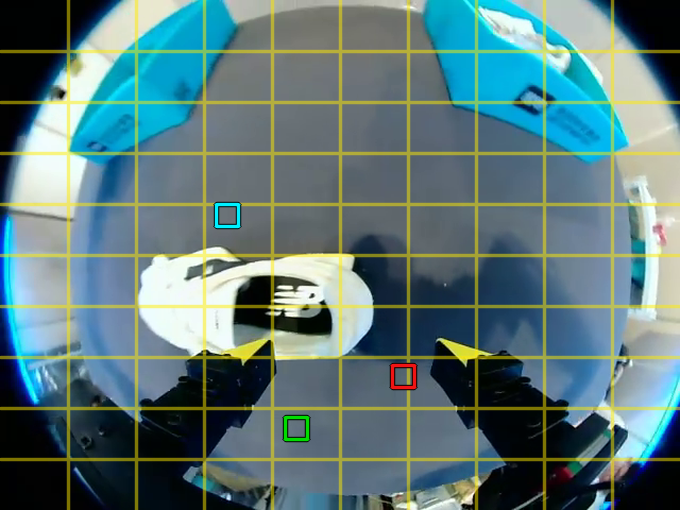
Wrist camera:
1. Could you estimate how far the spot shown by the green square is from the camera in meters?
0.234
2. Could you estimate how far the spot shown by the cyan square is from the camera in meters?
0.233
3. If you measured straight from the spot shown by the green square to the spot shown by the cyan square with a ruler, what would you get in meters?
0.292
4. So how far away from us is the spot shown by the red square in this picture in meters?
0.235
